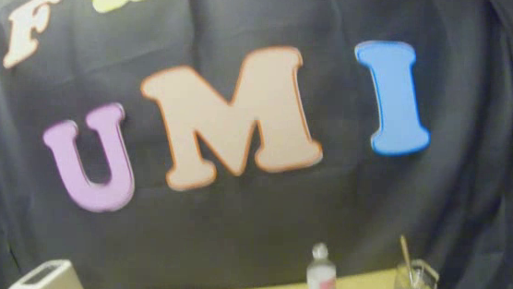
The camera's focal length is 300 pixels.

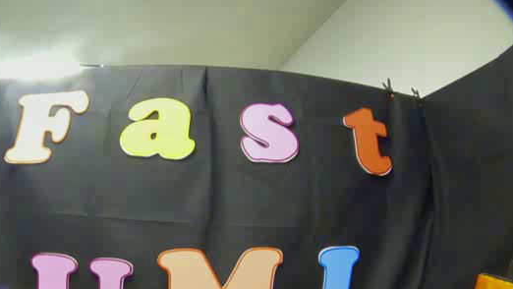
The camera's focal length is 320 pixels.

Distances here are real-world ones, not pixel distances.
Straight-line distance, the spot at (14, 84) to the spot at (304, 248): 47 inches.
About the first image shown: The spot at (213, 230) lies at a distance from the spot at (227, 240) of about 2 inches.
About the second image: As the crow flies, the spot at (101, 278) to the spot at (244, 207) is 18 inches.
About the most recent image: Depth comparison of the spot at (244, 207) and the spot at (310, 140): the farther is the spot at (310, 140).
